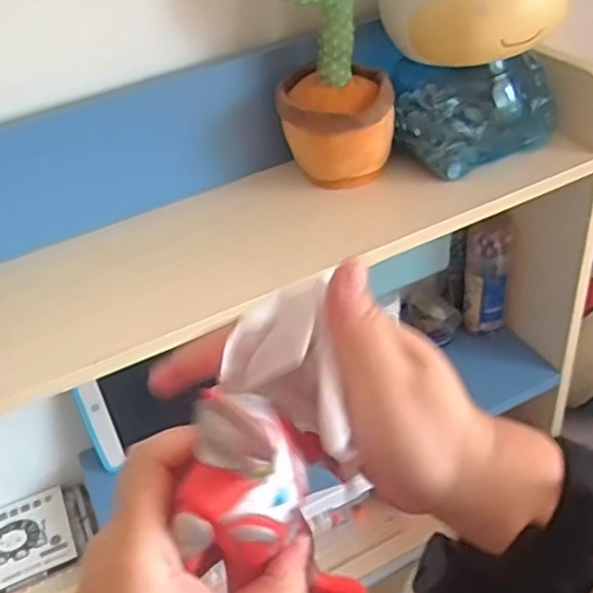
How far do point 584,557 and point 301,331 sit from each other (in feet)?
0.473

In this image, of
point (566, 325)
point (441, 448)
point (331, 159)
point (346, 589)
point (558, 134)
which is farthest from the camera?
point (566, 325)

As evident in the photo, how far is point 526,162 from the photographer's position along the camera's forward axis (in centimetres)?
75.0

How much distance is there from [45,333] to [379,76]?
1.458 ft

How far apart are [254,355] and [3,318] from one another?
50.4 centimetres

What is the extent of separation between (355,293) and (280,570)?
11.7 cm

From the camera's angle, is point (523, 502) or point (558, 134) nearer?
point (523, 502)

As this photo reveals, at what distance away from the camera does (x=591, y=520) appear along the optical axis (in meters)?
0.287

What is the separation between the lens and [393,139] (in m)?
0.729

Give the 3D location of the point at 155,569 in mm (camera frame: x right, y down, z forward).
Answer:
(-52, 101, 261)

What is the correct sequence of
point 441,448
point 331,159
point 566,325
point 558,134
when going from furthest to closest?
point 566,325 → point 558,134 → point 331,159 → point 441,448

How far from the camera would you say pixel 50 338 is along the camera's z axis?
29.61 inches

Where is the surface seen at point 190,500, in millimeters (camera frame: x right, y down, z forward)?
(-41, 77, 269)

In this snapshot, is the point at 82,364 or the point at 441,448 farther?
the point at 82,364

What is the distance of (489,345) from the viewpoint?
3.456 ft

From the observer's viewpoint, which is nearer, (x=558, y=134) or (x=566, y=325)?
(x=558, y=134)

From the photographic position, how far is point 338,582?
1.333 feet

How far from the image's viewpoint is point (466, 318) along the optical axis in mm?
1025

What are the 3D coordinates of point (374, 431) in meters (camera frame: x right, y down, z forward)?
(0.031, 0.054, 0.284)

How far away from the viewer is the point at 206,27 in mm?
689

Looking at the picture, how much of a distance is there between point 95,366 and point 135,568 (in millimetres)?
555

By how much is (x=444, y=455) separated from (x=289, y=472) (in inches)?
2.45

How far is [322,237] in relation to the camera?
802 millimetres
